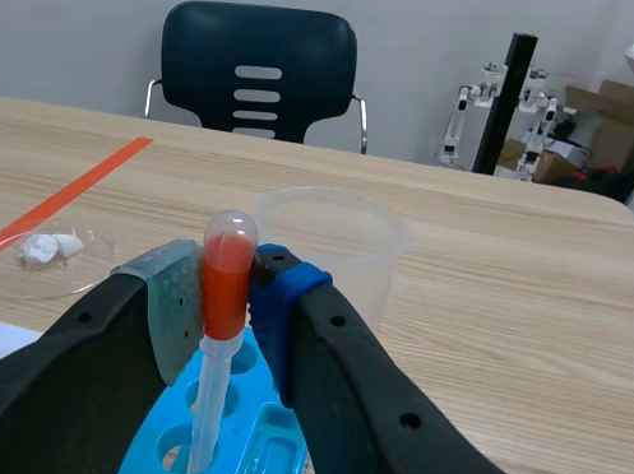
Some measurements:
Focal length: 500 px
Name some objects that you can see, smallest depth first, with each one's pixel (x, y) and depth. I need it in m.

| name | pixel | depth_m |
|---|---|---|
| clear plastic cup | [350, 236] | 0.273 |
| white cotton ball | [38, 251] | 0.344 |
| white cotton ball | [69, 245] | 0.360 |
| dark blue chair | [282, 71] | 1.175 |
| cardboard box | [551, 166] | 1.979 |
| cardboard box | [569, 152] | 1.980 |

